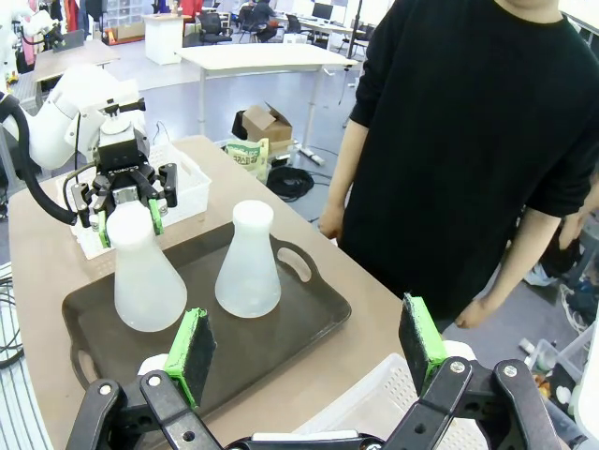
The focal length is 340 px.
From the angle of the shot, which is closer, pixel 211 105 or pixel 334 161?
pixel 334 161

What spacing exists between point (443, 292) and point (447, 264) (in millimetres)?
68

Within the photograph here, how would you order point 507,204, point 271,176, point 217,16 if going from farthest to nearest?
point 217,16, point 271,176, point 507,204

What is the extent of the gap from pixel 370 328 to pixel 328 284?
0.325 ft

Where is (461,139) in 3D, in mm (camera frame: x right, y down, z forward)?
(239, -139, 450)

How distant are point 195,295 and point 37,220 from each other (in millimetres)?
431

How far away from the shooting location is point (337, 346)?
493 mm

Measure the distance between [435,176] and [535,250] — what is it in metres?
0.247

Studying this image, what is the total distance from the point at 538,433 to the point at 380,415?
0.410 metres

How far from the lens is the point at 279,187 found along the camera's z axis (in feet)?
7.780

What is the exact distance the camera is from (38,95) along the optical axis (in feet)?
5.324

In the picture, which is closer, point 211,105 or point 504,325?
point 504,325

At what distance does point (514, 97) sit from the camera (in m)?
0.371

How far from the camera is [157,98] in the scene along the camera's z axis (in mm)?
3542

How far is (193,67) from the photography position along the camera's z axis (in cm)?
466.0

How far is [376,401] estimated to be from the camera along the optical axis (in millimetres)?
429

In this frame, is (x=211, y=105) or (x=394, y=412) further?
(x=211, y=105)

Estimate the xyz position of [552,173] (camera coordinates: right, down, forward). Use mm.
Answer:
(395, -93, 421)

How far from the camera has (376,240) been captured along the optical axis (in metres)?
0.655

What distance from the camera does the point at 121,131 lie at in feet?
1.174

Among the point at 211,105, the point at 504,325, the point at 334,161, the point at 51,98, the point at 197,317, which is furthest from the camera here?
the point at 211,105

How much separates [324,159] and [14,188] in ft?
8.004

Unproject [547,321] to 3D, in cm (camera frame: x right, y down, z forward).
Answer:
(165.2, 58.8, 178.8)
